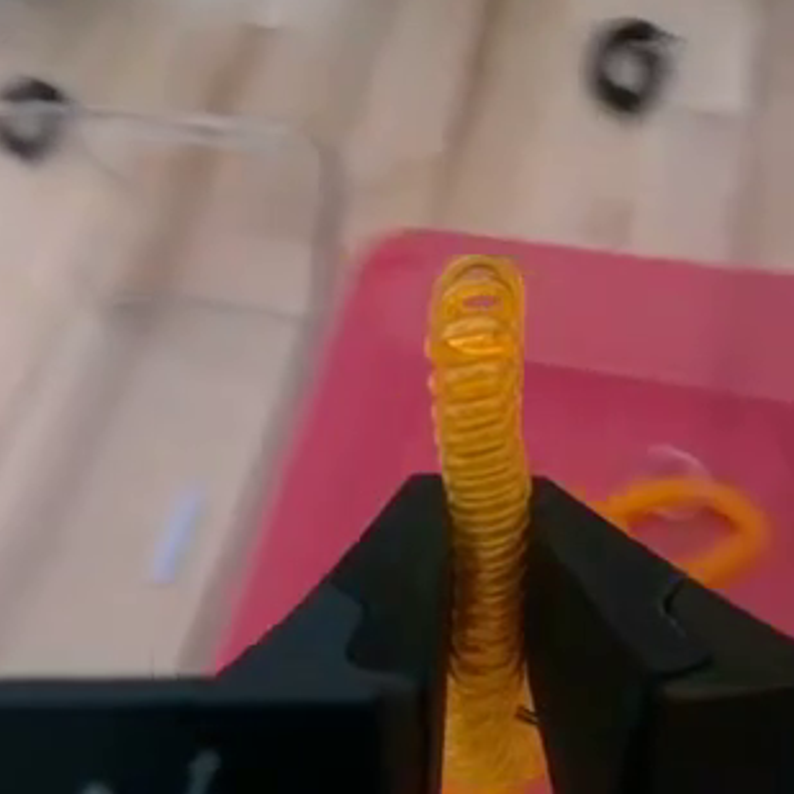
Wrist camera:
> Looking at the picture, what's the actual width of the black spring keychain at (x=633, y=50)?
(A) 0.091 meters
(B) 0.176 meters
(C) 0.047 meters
C
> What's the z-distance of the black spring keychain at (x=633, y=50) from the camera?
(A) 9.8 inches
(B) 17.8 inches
B
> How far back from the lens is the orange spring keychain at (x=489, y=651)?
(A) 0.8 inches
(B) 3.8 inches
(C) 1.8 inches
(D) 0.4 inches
B
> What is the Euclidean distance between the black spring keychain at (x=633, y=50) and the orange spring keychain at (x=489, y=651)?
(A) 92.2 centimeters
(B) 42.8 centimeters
B
